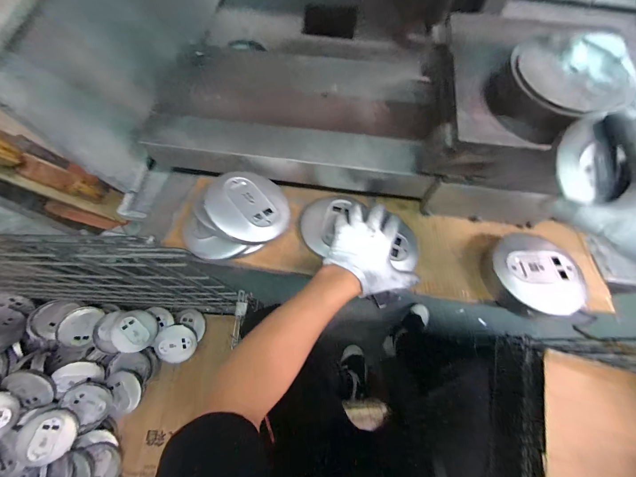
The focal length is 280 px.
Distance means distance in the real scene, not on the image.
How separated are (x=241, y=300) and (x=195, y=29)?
0.672 metres

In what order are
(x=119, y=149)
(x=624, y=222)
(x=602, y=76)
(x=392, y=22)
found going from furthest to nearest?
1. (x=392, y=22)
2. (x=119, y=149)
3. (x=602, y=76)
4. (x=624, y=222)

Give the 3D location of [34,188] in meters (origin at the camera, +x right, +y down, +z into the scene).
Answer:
(-1.028, -0.183, 1.000)

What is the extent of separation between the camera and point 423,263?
470mm

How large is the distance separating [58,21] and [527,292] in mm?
789

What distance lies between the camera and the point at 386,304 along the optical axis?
44.85 inches

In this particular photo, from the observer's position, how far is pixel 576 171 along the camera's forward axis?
0.283 m

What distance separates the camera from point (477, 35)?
41.9 cm

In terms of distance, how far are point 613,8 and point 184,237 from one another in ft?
4.116

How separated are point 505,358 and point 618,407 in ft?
0.656

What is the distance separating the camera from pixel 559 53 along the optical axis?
34.7 centimetres

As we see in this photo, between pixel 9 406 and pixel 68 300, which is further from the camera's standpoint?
pixel 68 300

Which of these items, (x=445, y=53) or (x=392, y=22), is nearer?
(x=445, y=53)

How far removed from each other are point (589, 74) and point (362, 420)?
69.2 centimetres

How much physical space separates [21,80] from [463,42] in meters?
0.611

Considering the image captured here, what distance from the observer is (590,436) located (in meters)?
0.546

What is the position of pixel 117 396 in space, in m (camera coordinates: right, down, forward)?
(-0.621, 0.488, 0.852)

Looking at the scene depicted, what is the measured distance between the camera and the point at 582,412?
566 mm

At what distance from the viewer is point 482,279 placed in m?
0.462

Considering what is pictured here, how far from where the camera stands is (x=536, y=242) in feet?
1.473

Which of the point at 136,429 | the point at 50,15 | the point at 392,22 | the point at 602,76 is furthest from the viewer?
the point at 136,429

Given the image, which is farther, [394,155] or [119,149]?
[119,149]

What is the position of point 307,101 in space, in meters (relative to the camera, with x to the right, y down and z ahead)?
(-0.018, -0.241, 0.485)
